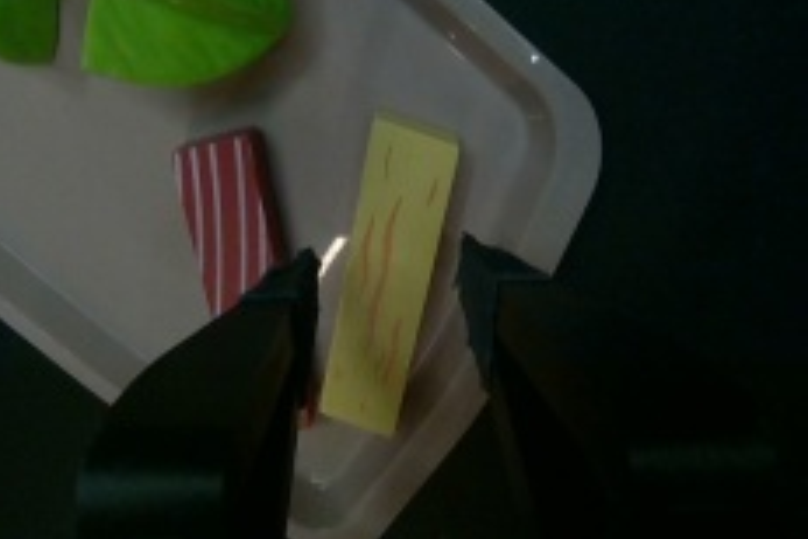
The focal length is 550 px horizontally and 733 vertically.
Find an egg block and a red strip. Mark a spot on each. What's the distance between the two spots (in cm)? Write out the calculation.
Egg block: pixel (390, 267), depth ≈ 16.2 cm
Red strip: pixel (236, 218), depth ≈ 16.5 cm
Difference in the image plane ≈ 4.7 cm
Depth difference = 16.5 - 16.2 = 0.3 cm
Straight-line distance = √(difference in the image plane² + depth difference²) = √(4.7² + 0.3²) = 4.7 cm
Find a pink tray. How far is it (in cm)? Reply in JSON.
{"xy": [526, 92], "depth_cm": 15.3}
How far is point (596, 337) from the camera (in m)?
0.093
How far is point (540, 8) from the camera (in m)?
0.152
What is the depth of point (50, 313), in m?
0.187
